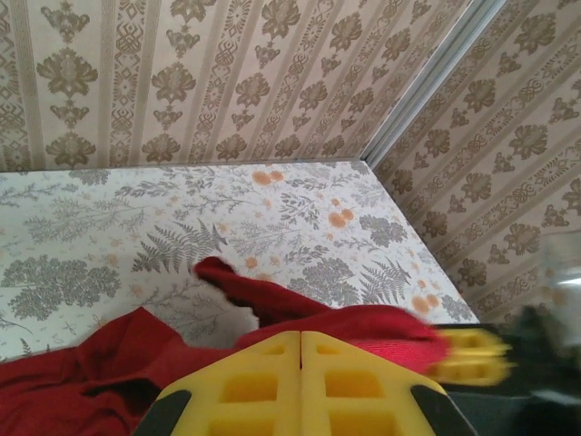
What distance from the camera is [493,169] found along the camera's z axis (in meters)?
0.734

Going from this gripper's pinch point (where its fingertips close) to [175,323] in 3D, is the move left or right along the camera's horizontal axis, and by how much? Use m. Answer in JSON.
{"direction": "left", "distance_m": 0.163}

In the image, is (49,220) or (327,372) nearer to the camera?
(327,372)

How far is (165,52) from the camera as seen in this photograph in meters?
0.502

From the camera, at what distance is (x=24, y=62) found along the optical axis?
1.418ft

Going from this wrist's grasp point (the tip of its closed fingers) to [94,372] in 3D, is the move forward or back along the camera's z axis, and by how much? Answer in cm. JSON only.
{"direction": "forward", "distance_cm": 30.2}

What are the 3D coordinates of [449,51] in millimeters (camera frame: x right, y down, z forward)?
(338, -361, 757)

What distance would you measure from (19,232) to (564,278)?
57.9cm

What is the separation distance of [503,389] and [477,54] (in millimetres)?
764

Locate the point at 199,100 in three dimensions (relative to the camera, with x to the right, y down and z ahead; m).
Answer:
(-0.159, -0.199, 0.595)

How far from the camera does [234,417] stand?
2.31 inches

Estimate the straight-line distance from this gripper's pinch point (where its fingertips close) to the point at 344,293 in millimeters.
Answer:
559

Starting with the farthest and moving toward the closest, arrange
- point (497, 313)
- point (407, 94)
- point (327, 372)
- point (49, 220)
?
point (407, 94), point (497, 313), point (49, 220), point (327, 372)

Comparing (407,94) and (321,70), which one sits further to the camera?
(407,94)

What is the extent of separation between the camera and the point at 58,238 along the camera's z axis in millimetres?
485

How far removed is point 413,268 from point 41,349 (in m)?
0.653

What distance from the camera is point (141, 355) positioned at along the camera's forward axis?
403mm

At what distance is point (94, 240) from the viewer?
0.505 metres

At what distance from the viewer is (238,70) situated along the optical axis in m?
0.582

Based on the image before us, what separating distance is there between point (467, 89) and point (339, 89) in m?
0.280

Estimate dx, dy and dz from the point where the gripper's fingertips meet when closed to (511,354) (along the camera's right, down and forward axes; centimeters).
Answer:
(11.0, 3.6, 8.6)

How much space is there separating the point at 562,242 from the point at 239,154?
65.0 centimetres

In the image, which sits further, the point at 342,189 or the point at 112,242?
the point at 342,189

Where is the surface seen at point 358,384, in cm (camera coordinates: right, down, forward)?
(1.3, 3.4, 7.2)

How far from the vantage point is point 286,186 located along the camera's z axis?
0.753 metres

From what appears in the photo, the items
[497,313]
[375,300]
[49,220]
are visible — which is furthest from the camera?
[497,313]

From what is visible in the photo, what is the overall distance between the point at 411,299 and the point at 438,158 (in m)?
0.349
